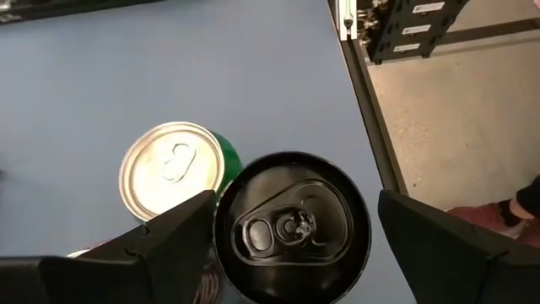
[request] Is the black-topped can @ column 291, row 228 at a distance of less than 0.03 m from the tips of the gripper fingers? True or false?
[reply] True
